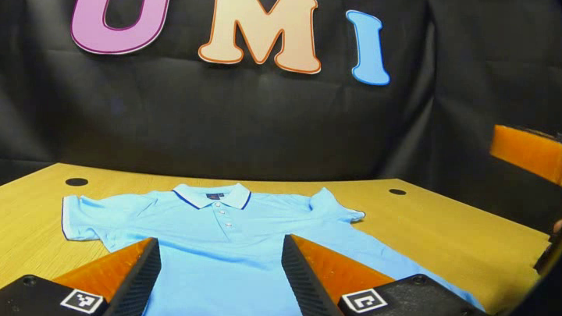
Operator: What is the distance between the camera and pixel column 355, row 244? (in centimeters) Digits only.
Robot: 34.2
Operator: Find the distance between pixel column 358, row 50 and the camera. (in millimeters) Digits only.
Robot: 670
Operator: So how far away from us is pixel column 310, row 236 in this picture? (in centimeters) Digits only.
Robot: 36.6
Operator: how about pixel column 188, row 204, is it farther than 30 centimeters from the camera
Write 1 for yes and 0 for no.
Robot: 1
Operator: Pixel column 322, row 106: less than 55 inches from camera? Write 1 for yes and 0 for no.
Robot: 1
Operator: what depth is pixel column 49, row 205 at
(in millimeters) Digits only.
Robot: 280
